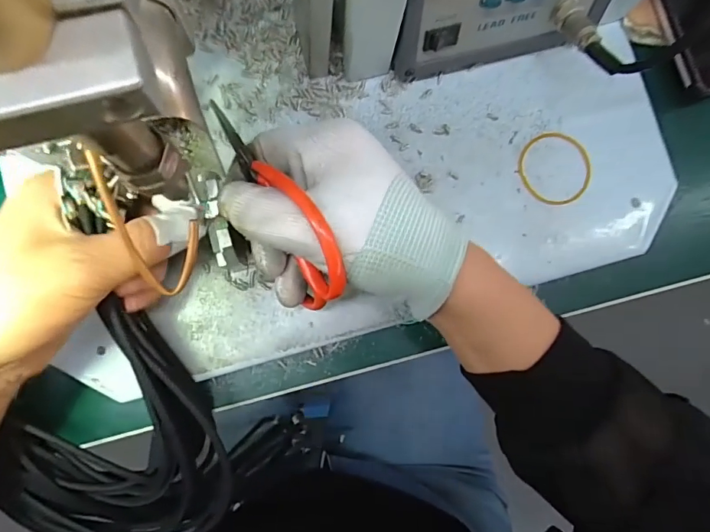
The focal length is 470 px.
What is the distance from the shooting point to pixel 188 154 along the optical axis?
20.4cm

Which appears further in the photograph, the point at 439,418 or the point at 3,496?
the point at 439,418

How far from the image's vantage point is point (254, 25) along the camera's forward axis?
29.3cm

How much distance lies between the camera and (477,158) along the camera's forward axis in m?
0.295

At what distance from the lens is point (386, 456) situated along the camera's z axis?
486 millimetres

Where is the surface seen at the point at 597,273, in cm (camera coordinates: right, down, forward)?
(15.5, 0.5, 30.0)

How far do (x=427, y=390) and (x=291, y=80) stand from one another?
331 mm

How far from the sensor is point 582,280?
0.301 metres

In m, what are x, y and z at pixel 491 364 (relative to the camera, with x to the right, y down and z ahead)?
(0.068, 0.050, 0.234)

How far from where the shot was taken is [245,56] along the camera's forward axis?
0.953 feet

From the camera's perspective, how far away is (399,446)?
0.485 m

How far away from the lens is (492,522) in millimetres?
443

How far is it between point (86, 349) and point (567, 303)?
0.973ft

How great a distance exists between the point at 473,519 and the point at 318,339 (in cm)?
29.0

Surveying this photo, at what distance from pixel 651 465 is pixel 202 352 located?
23.6cm

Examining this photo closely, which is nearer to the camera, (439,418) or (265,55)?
(265,55)

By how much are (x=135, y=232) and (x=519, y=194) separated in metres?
0.221

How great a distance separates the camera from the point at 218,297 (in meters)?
0.274

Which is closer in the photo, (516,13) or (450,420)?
(516,13)

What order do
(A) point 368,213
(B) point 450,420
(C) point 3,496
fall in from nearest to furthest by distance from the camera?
(A) point 368,213
(C) point 3,496
(B) point 450,420

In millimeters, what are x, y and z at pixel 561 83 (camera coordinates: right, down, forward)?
(135, -119, 306)

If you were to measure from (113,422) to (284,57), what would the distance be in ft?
0.810

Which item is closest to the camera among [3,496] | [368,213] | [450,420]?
[368,213]
